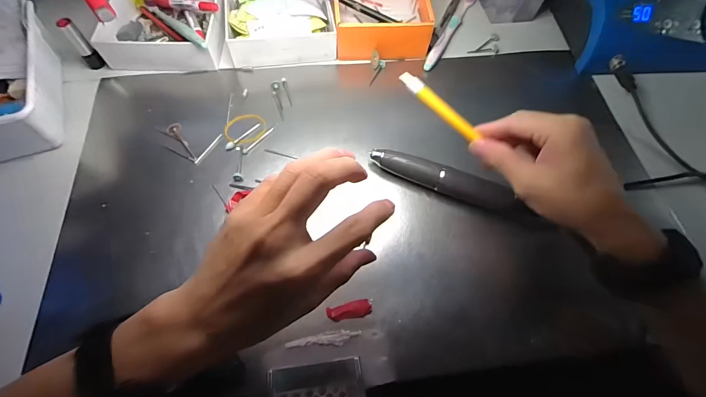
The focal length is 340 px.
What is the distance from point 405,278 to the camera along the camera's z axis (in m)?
0.316

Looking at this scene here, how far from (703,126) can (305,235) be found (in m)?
0.583

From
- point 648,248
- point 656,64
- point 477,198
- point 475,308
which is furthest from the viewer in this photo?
point 656,64

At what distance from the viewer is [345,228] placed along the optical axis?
0.186 meters

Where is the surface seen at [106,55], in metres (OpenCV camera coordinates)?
(-0.299, -0.173, 0.409)

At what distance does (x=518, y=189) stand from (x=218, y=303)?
8.73 inches

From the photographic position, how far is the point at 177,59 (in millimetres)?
409

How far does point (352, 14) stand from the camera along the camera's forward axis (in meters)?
0.440

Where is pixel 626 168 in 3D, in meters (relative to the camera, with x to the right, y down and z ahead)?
(0.317, -0.035, 0.391)

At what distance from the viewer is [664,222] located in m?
0.359

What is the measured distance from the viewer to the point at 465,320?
11.79 inches

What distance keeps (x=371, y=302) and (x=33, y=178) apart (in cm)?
37.9

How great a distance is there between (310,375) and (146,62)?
409 millimetres

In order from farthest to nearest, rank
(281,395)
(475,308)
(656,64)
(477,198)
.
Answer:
1. (656,64)
2. (477,198)
3. (475,308)
4. (281,395)

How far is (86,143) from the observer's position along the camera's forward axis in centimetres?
37.6

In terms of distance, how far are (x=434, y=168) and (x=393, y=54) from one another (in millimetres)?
183

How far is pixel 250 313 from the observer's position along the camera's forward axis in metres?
0.190

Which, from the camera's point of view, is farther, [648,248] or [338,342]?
[338,342]

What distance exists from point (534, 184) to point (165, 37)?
0.469 meters

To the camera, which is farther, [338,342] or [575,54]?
[575,54]

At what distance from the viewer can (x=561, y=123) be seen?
0.238 m

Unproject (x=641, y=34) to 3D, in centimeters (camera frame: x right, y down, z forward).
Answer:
(35.2, -20.0, 41.2)

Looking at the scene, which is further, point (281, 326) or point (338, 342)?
point (338, 342)
